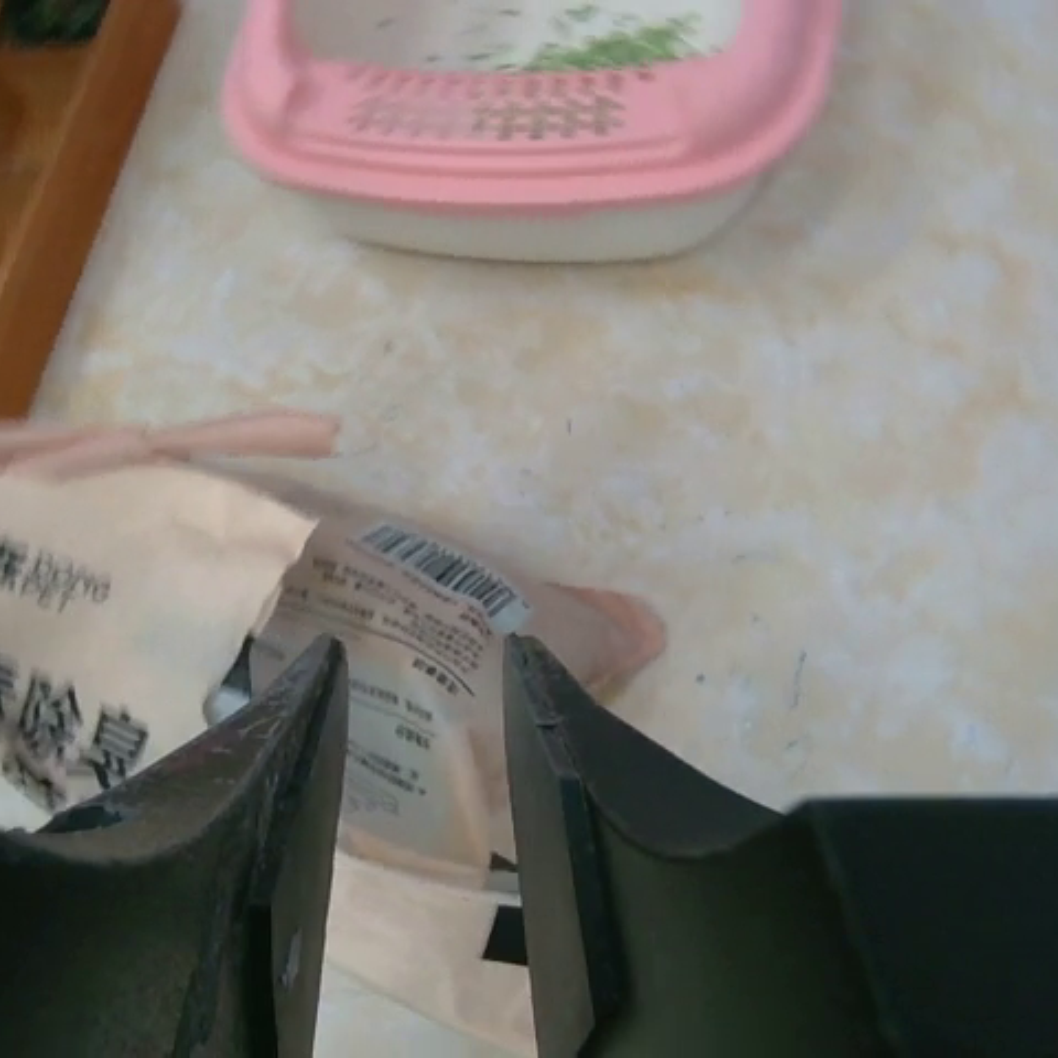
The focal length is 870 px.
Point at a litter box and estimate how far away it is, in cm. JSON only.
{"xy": [505, 131], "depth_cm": 36.5}
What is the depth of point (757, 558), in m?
0.374
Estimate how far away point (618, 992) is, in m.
0.069
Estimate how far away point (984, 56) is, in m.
0.436
